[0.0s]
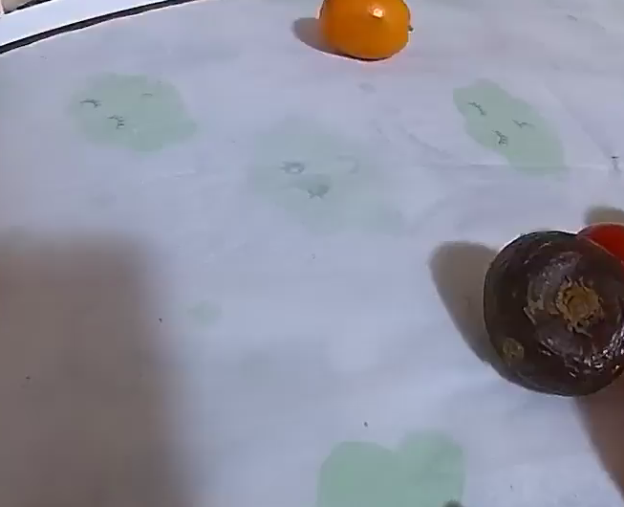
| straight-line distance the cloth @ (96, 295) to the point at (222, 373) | 43 millimeters |
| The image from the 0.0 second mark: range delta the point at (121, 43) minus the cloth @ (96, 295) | 120 millimeters |
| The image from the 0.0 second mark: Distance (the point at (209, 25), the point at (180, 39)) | 23 millimeters |
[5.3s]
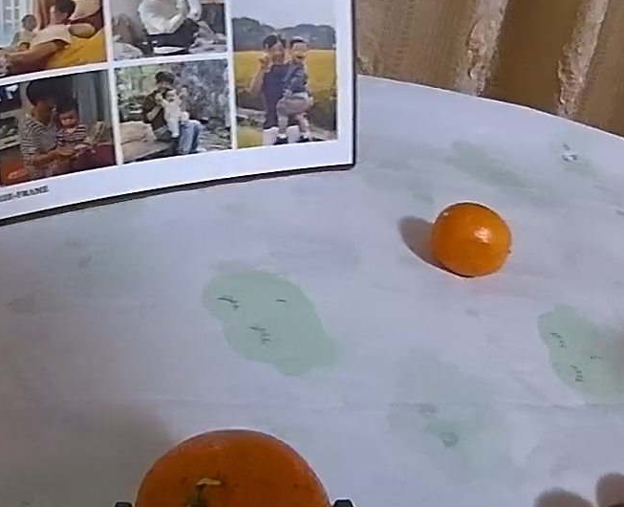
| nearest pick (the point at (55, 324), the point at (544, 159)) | the point at (55, 324) |
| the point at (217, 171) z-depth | 322 millimeters |
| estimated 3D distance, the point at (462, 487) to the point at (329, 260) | 130 millimeters |
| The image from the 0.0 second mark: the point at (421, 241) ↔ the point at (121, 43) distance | 185 millimeters |
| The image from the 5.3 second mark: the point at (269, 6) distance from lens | 310 millimeters |
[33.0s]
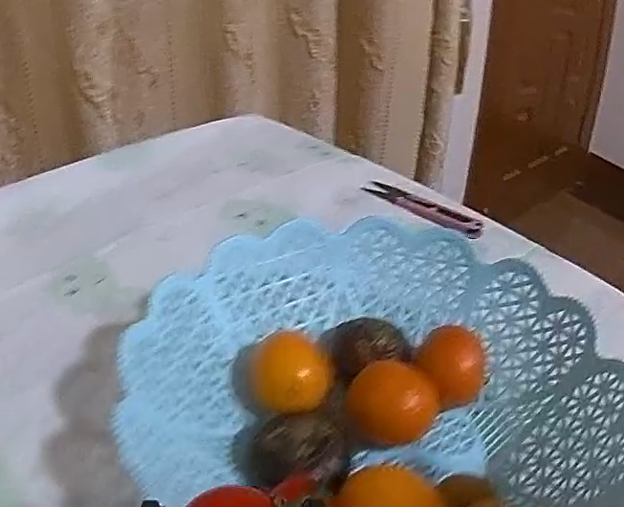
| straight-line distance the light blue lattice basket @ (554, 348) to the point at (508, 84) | 1511 millimeters |
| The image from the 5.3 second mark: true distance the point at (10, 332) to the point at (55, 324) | 19 millimeters |
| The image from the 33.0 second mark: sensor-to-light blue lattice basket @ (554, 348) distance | 266 millimeters |
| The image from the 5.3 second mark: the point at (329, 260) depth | 283 millimeters |
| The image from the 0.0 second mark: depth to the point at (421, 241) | 173 millimeters |
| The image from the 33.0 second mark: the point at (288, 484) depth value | 198 millimeters |
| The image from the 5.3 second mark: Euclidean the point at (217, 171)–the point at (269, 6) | 100 millimeters |
